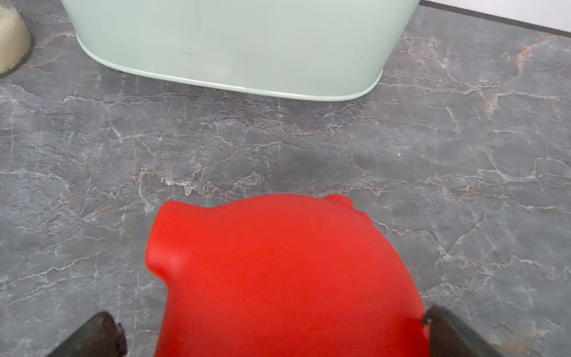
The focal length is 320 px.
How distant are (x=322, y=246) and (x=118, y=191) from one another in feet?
0.491

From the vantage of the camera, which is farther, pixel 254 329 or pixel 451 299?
pixel 451 299

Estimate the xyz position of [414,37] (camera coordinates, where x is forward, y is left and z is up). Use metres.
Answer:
(0.287, -0.119, 0.122)

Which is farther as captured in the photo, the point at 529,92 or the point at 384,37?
the point at 529,92

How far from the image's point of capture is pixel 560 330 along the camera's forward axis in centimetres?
20.2

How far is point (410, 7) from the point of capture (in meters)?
0.170

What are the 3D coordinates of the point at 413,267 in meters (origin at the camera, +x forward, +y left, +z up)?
(0.203, -0.077, -0.049)

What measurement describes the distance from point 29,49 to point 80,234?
149mm

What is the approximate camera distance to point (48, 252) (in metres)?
0.175

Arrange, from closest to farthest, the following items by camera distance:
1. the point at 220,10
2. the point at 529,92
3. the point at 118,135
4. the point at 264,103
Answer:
the point at 220,10, the point at 118,135, the point at 264,103, the point at 529,92

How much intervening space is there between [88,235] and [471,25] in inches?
14.30

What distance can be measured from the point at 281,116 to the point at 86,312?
0.162 meters

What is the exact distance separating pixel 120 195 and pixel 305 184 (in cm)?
11.7

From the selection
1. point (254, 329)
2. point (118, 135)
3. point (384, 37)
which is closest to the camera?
point (254, 329)

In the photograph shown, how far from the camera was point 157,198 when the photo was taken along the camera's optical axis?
0.643 ft

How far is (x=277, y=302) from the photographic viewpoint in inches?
3.44

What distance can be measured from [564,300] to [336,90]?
0.184 m

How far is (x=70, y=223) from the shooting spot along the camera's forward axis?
0.183m

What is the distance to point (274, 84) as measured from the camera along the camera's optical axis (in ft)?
0.683

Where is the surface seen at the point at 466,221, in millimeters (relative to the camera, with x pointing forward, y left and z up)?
(221, -120, -25)

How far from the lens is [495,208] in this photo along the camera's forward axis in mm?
228

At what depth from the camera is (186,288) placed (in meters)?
0.090

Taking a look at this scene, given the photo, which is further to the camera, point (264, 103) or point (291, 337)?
point (264, 103)
